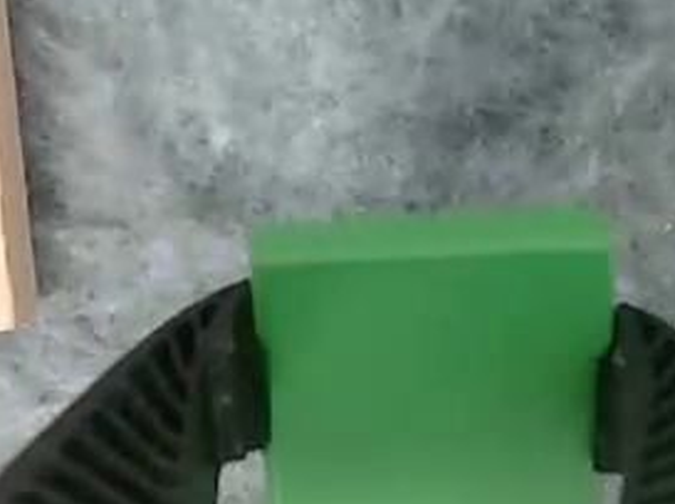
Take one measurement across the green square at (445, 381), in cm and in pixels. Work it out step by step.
Real size ≈ 3.7 cm
Edge pixels: (269, 392), (595, 372)
Size in pixels = √((595 - 269)² + (392 - 372)²) = 327 px
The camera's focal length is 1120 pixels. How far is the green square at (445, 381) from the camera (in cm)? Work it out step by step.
Depth = focal length · real size / size in pixels = 1120 · 3.7 / 327 = 12.7 cm
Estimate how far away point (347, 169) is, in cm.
15.7
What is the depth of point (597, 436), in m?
0.128
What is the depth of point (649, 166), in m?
0.157
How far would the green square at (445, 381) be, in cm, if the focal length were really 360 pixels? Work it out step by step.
Depth = focal length · real size / size in pixels = 360 · 3.7 / 327 = 4.1 cm
